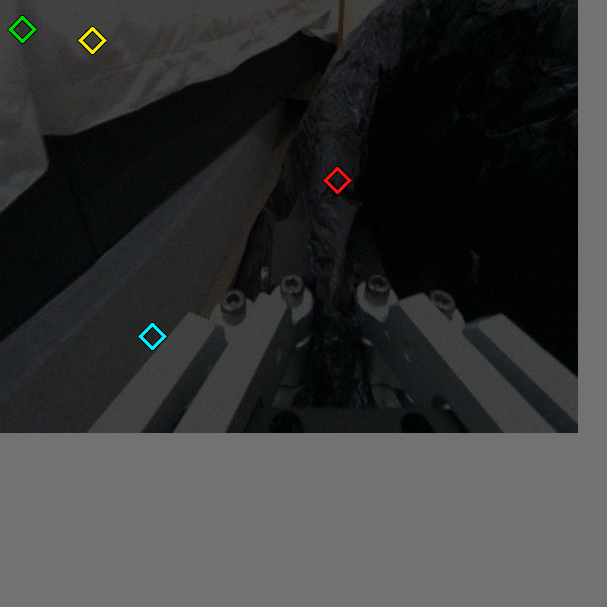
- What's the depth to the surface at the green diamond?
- 193 mm
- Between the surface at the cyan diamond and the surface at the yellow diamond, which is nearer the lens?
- The surface at the yellow diamond
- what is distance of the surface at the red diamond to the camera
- 107 mm
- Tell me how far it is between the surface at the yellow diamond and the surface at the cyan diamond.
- 303 mm
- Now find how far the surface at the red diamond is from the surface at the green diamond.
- 227 mm
